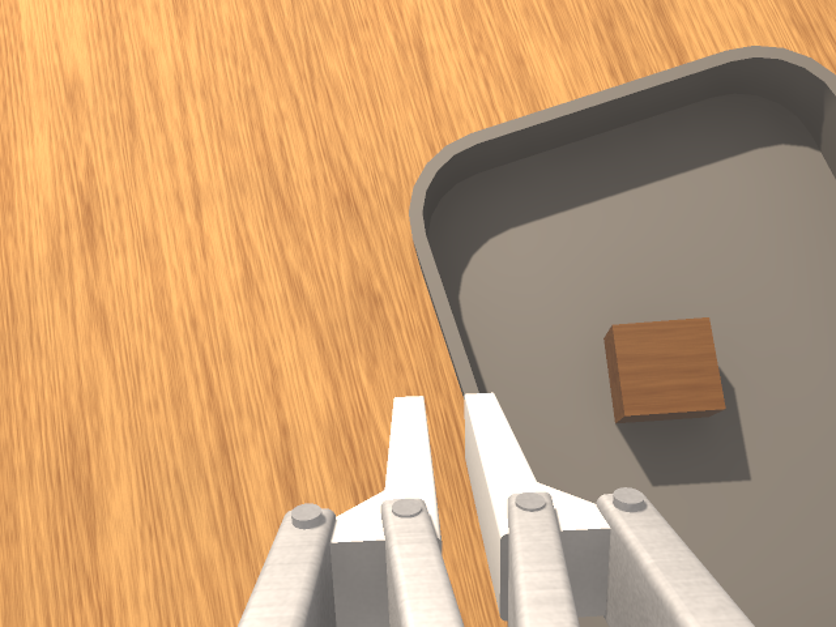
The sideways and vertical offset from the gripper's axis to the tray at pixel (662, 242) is 0.102 metres to the right and 0.009 metres up.
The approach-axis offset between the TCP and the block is 0.098 metres.
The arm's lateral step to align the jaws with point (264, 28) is 0.070 metres to the left.
